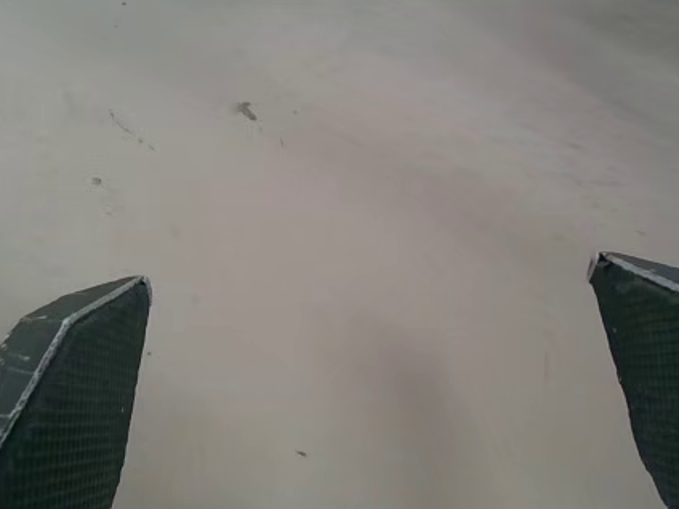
1. Need the farther of the point at (231, 18) and the point at (92, 87) from the camera. Answer in a sentence.
The farther one is the point at (231, 18).
2. Report the depth value at the point at (241, 248). Report lengths in metres. Roughly is fine. Tell me briefly.
Maybe 0.15m.
3. From this vantage point, how far off is the point at (596, 202), in metres? Roughly is fine. Tell me briefly.
About 0.20m from the camera.
4. Tell me if the point at (614, 12) is beyond 0.6m from the camera.
Nope
